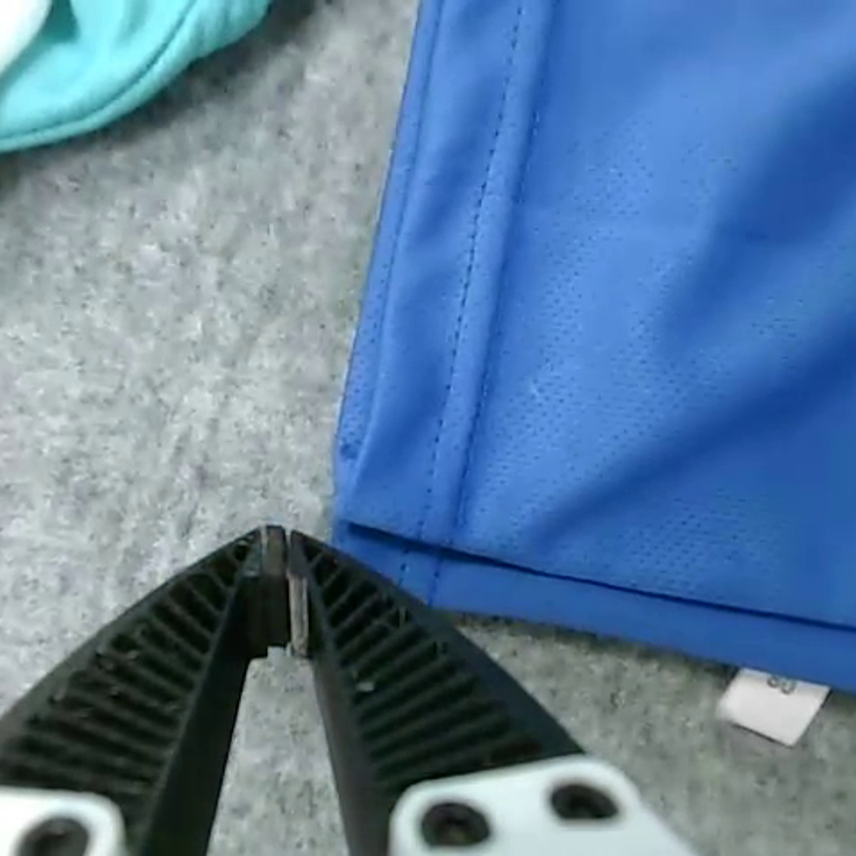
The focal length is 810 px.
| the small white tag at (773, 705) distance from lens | 5 inches. |
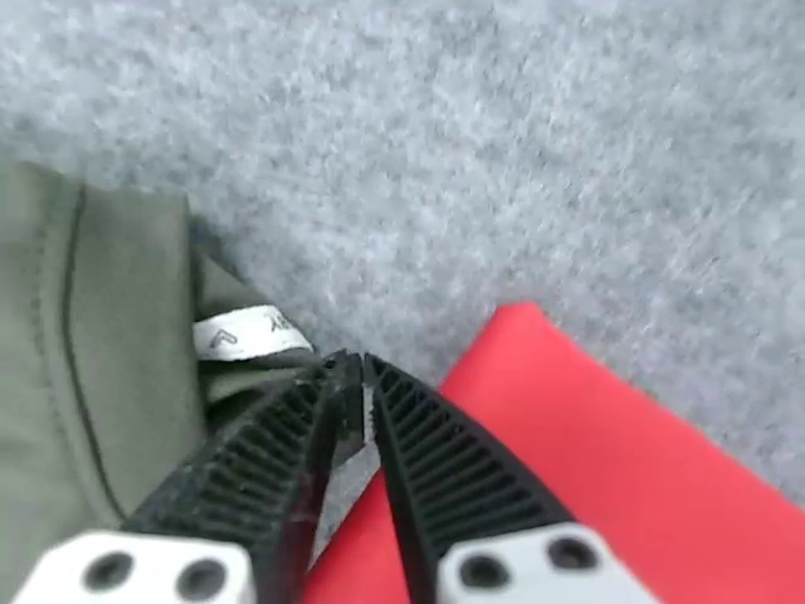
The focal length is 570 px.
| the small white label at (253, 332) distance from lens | 5 inches. |
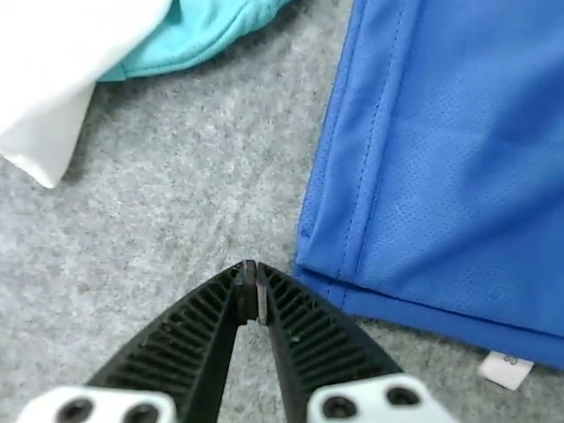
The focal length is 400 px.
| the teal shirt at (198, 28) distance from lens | 5 inches. |
